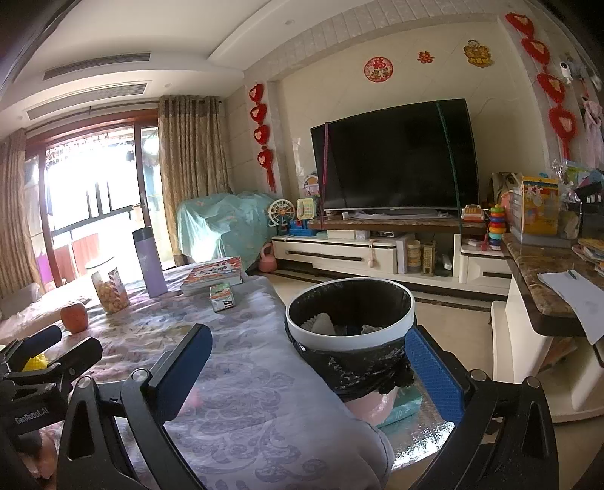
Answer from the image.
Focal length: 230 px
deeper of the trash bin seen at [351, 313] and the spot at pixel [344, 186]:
The spot at pixel [344, 186].
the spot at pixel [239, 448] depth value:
15 cm.
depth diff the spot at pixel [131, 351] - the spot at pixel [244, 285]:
-23 cm.
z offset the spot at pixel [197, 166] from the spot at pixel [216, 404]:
211 cm.
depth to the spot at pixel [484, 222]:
100 cm.
